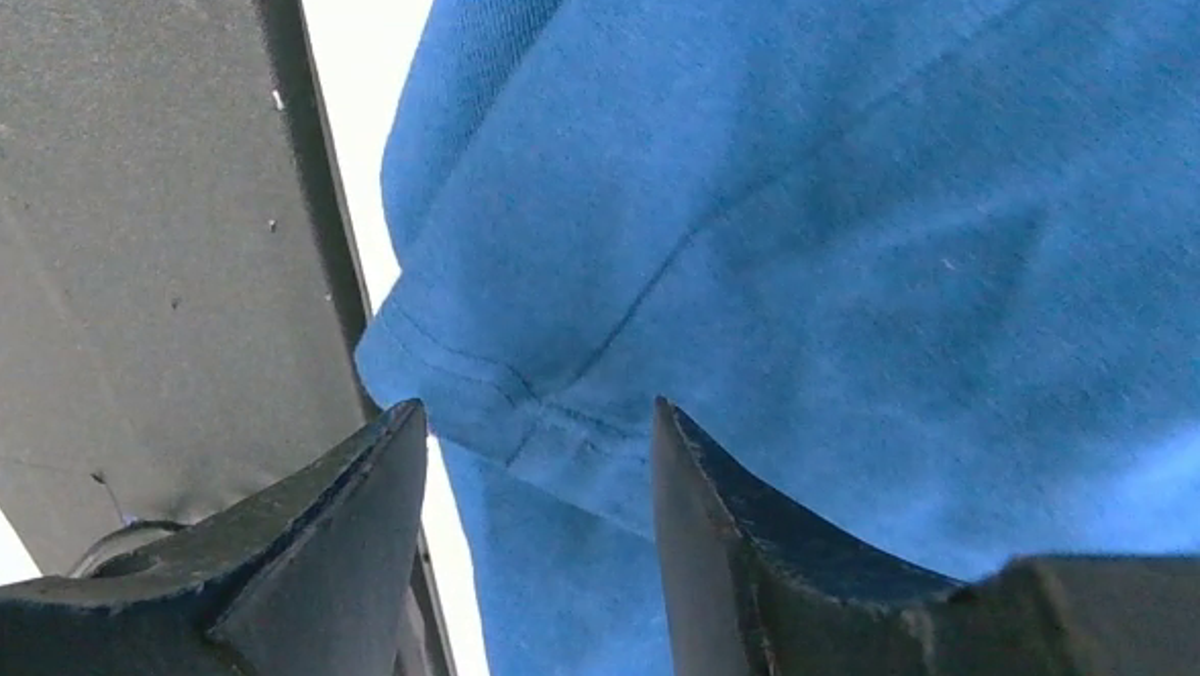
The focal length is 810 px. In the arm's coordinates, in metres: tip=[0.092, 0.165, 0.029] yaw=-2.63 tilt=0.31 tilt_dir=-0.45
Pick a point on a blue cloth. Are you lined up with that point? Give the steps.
Blue cloth: pixel (798, 139)
Going straight down, the gripper lands at: (542, 396)
Offset right in the image ≈ 0.040 m
Offset up in the image ≈ 0.055 m
Image right, in the arm's axes = (cos(yaw), sin(yaw)) = (cos(-2.63), sin(-2.63)) = (-0.872, -0.490)
Image up, in the arm's axes = (-sin(yaw), cos(yaw)) = (0.490, -0.872)
Move = offset right · image right + offset up · image up = 0.040 · (-0.872, -0.490) + 0.055 · (0.490, -0.872) = (-0.008, -0.068) m
Goal = tip + move = (0.092, 0.165) + (-0.008, -0.068) = (0.084, 0.097) m
Distance to move = √((-0.008)² + (-0.068)²) = 0.068 m
Lined up (within 0.02 m)? 0.068 ≥ 0.02, so no
